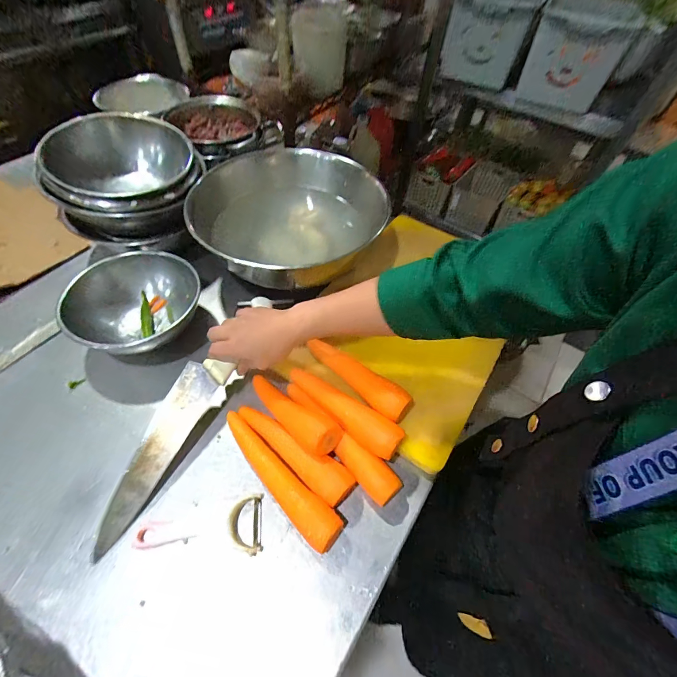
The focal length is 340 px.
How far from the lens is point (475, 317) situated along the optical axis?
34.0 cm

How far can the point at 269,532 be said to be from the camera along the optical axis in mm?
401

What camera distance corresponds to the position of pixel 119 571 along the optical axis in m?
0.37

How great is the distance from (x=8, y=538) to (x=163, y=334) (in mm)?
287

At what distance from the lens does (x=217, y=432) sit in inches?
18.16

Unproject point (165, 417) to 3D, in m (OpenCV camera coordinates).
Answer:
(-0.224, 0.102, 0.434)

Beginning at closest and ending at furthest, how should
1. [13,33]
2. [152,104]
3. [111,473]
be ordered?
[111,473] → [152,104] → [13,33]

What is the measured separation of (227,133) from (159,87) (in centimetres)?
23.8

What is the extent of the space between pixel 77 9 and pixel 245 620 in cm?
253.8

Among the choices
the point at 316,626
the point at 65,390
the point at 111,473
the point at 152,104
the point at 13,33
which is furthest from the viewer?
the point at 13,33

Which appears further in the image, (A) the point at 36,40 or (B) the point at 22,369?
(A) the point at 36,40

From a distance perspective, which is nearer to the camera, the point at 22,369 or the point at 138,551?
the point at 138,551

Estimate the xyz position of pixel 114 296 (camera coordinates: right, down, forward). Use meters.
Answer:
(-0.346, -0.065, 0.517)

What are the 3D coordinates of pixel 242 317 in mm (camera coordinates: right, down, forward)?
(-125, -27, 438)

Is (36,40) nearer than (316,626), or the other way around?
(316,626)

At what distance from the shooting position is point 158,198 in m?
0.54

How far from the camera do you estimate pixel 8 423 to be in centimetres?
46.8

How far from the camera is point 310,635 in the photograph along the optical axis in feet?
1.15

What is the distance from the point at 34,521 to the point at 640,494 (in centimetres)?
58.1

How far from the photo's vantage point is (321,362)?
49.5 cm

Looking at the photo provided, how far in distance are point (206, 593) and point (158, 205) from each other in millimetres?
541

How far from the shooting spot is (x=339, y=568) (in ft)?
1.25

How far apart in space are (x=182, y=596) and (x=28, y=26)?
2614mm
